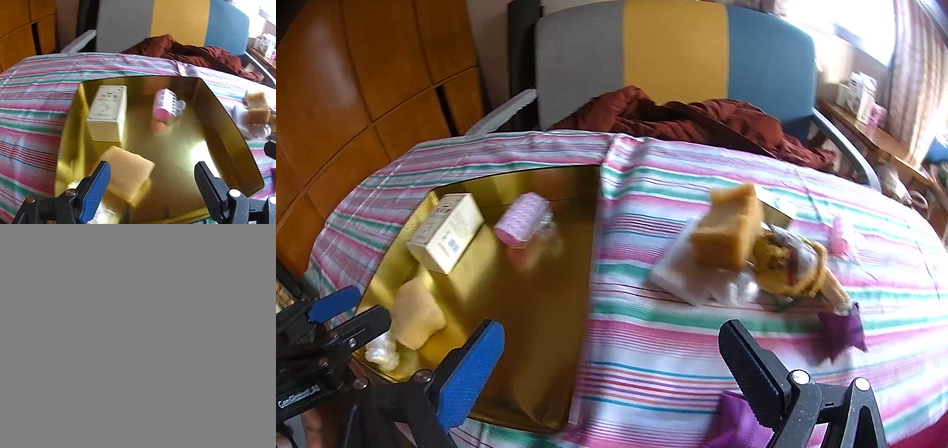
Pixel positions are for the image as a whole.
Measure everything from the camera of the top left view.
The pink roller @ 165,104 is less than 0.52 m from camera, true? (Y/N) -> Y
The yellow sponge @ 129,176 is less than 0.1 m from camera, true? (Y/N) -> N
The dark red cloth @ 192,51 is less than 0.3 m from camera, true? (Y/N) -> N
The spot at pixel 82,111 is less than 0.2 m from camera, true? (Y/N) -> N
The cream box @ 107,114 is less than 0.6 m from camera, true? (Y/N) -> Y
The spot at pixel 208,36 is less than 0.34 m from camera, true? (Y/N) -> N
